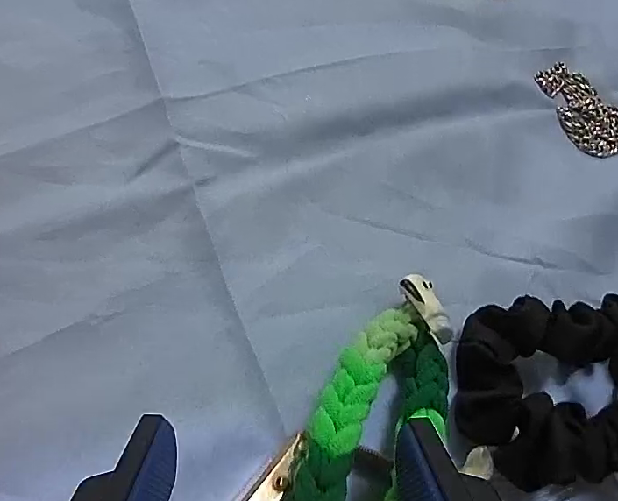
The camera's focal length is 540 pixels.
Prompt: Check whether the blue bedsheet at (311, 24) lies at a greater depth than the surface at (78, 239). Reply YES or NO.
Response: YES

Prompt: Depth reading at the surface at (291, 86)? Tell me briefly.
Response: The surface at (291, 86) sits about 19.8 cm away.

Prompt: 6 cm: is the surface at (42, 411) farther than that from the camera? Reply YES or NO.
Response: YES

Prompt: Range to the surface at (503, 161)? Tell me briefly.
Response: It's 20.6 cm away.

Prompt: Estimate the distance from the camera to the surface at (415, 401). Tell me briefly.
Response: Looks like 13.9 cm.

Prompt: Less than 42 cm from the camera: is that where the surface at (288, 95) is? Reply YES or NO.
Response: YES

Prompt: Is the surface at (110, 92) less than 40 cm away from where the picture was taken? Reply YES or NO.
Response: YES

